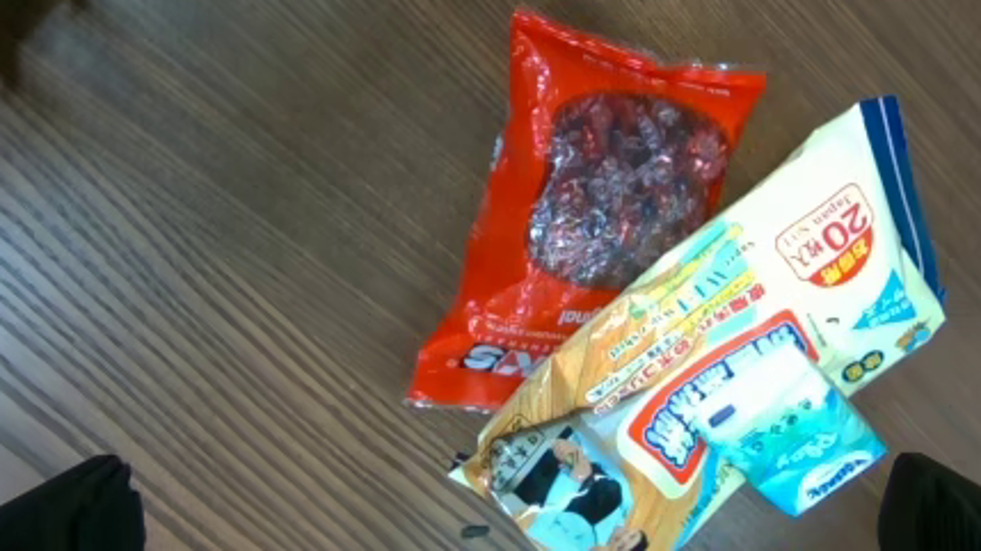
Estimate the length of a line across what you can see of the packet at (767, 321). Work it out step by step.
Real size: about 20.1 cm
Edges: (527, 531), (916, 192)
Apparent size = sqrt((916 - 527)^2 + (531 - 192)^2) = 516 px
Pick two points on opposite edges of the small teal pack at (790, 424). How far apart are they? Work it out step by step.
Real size: about 5.1 cm
Edges: (740, 472), (832, 386)
Apparent size = sqrt((832 - 740)^2 + (472 - 386)^2) = 126 px
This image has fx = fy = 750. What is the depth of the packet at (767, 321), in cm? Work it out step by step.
Distance = focal length * real size / apparent size = 750 * 20.1 / 516 = 29.2 cm
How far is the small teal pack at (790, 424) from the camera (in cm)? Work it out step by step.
Distance = focal length * real size / apparent size = 750 * 5.1 / 126 = 30.4 cm
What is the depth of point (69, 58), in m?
0.268
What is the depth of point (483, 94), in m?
0.299
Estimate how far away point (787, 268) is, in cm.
28.3
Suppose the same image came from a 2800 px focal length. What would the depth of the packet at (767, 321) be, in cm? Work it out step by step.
Distance = focal length * real size / apparent size = 2800 * 20.1 / 516 = 109.1 cm
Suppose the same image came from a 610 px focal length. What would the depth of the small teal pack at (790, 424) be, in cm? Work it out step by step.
Distance = focal length * real size / apparent size = 610 * 5.1 / 126 = 24.7 cm
